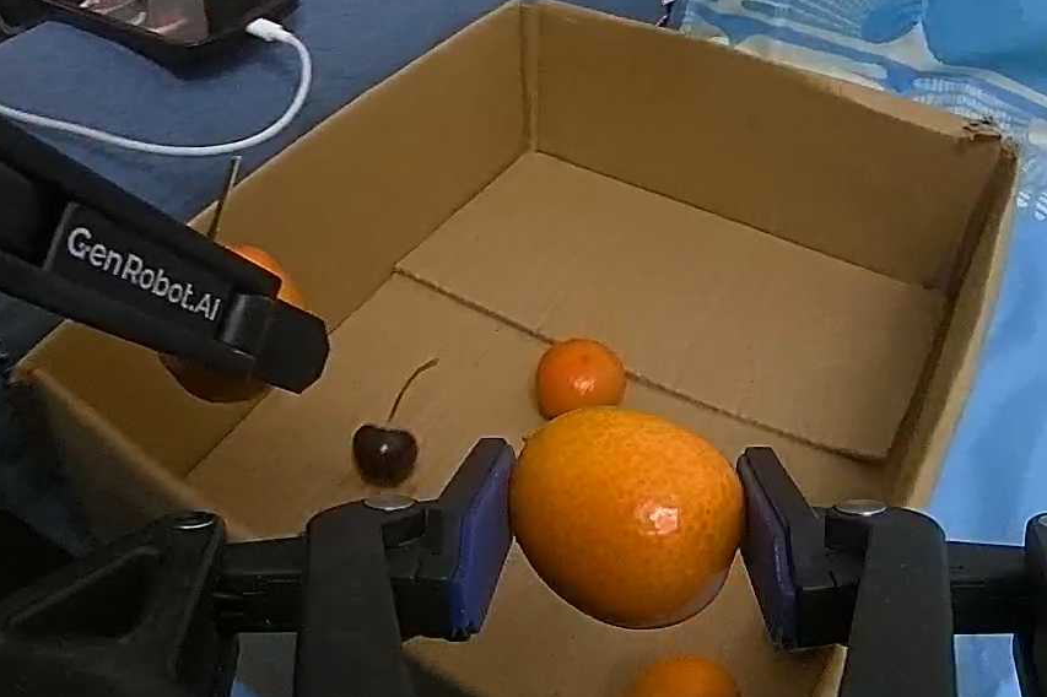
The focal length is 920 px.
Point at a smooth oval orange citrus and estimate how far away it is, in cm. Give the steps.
Pixel: (625, 509)
Opposite edges: (512, 479), (734, 553)
Size in pixels = √((734 − 512)² + (553 − 479)²) = 234 px
Real size ≈ 3.2 cm
Distance from the camera = focal length × real size ÷ size in pixels = 920 × 3.2 ÷ 234 = 12.6 cm
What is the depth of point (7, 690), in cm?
5.3
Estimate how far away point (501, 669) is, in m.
0.303
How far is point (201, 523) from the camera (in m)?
0.090
